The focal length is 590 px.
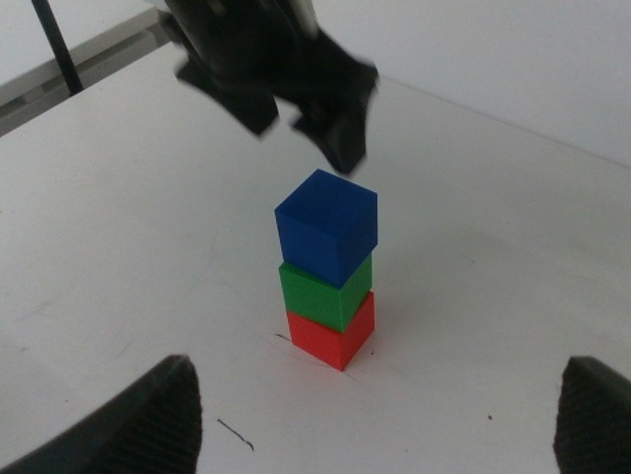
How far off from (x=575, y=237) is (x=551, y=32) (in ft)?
0.675

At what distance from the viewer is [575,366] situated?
0.109 m

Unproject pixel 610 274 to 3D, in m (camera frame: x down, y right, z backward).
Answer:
(0.034, 0.266, -0.525)

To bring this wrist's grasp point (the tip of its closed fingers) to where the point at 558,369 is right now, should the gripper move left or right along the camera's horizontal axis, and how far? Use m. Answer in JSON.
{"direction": "right", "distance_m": 0.180}

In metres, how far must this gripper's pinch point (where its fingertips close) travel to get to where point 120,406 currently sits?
0.050

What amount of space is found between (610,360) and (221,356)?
1.039ft

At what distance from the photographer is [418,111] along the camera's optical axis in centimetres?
69.6

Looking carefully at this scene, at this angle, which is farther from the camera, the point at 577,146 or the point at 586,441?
the point at 577,146

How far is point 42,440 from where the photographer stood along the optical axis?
466 mm

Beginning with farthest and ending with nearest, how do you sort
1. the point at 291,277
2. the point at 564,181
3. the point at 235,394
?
the point at 564,181, the point at 235,394, the point at 291,277

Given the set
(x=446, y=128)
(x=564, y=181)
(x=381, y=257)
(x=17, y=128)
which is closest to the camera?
(x=381, y=257)

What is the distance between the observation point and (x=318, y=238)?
380 millimetres

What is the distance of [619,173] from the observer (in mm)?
613

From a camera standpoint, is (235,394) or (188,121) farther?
(188,121)

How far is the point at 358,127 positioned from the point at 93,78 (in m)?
0.667

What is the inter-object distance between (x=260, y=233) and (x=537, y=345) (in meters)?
0.272

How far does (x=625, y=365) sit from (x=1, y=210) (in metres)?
0.608

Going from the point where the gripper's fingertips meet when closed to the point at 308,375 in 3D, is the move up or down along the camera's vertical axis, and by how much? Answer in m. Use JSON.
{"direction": "down", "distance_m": 0.080}

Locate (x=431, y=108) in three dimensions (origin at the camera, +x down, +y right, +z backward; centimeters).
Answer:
(-15.2, 13.8, -69.9)

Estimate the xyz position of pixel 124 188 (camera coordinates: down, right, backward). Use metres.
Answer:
(-0.050, -0.200, -0.638)

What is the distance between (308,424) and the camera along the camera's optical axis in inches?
17.86

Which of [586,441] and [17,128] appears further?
[17,128]

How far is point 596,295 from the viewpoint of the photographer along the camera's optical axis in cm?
51.1

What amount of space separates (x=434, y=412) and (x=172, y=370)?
38.2 centimetres

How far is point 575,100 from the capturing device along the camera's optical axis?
0.607m

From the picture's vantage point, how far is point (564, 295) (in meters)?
0.514

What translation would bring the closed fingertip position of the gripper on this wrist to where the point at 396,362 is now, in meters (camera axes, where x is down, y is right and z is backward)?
(0.071, 0.052, -0.364)
